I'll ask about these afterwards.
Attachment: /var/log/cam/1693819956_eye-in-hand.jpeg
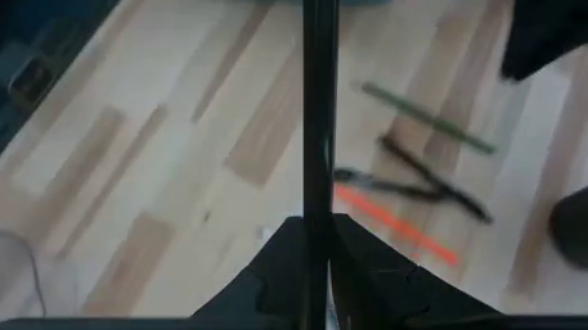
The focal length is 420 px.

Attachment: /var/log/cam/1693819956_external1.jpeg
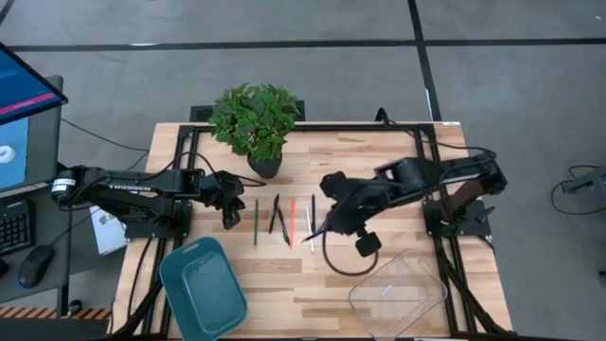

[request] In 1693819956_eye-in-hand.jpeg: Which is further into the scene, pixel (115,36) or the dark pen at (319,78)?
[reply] pixel (115,36)
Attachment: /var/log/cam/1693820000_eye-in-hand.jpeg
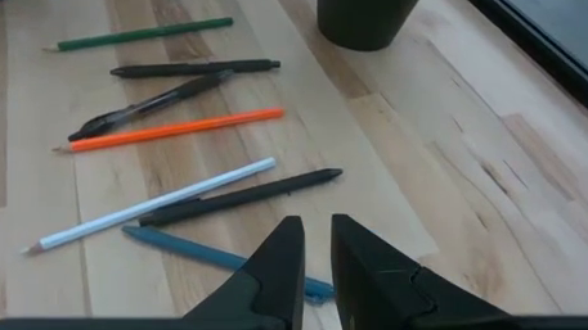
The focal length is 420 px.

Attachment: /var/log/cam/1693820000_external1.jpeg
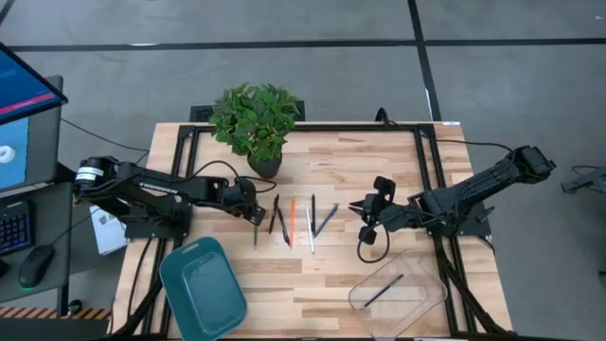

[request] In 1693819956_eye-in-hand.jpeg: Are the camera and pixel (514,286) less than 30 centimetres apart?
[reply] no
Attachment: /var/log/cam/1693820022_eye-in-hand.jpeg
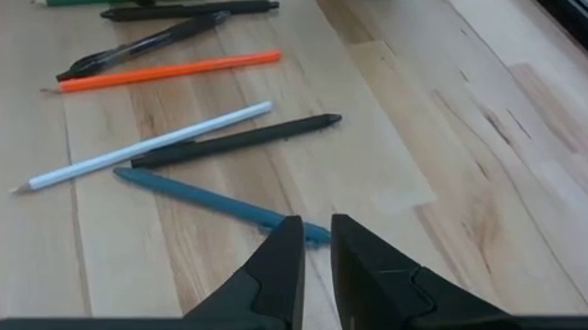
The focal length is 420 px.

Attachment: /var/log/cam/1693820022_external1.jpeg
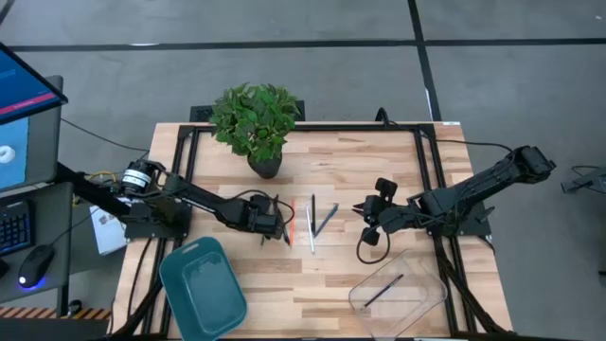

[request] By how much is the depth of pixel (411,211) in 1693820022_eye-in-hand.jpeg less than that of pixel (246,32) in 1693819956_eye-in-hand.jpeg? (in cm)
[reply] 18.0 centimetres
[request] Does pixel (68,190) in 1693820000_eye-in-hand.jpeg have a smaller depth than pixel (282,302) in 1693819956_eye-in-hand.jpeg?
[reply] no
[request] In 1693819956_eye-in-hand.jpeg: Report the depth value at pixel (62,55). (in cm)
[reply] 40.2 centimetres
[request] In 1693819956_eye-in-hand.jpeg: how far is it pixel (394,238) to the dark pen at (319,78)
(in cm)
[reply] 35.9 centimetres
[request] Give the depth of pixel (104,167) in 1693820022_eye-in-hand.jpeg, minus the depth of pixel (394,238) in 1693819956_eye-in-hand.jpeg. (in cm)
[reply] -16.6 centimetres
